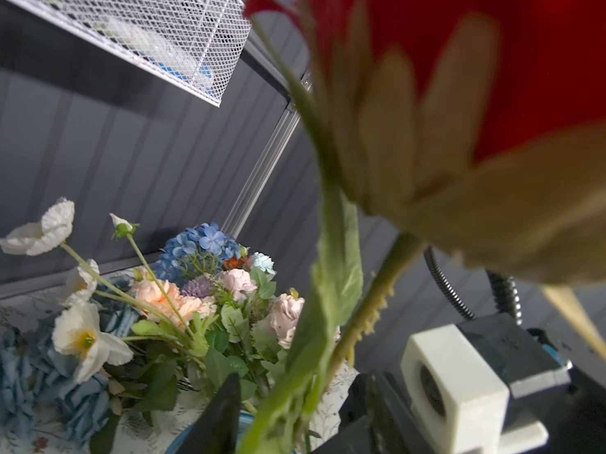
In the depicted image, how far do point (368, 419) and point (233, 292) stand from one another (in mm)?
388

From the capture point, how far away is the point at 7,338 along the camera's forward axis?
259mm

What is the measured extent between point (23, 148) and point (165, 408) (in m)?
0.333

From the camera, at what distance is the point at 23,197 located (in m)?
0.359

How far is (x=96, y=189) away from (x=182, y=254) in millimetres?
169

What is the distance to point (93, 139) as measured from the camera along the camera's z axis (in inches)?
15.25

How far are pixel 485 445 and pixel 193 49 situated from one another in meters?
0.376

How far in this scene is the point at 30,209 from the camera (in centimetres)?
37.2

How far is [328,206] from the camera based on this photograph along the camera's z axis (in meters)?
0.077

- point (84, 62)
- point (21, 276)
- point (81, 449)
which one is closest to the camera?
point (81, 449)

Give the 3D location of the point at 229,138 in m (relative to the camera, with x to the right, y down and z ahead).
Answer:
(-0.165, -0.185, 0.617)

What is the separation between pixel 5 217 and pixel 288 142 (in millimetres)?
573

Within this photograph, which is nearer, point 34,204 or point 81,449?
point 81,449

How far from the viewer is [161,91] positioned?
427 millimetres

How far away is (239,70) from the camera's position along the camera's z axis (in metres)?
0.526

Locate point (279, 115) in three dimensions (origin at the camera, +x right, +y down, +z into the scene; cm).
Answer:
(-6.2, -27.5, 72.6)

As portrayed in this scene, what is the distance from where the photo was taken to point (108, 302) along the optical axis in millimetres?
313

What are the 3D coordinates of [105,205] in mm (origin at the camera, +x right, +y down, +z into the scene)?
(-333, -33, 464)

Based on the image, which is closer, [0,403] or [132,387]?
[0,403]

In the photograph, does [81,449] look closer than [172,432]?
Yes

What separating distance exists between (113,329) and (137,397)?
0.255ft

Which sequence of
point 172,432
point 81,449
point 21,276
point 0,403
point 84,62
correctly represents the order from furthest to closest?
point 21,276, point 172,432, point 84,62, point 81,449, point 0,403

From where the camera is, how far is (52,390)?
0.254 meters
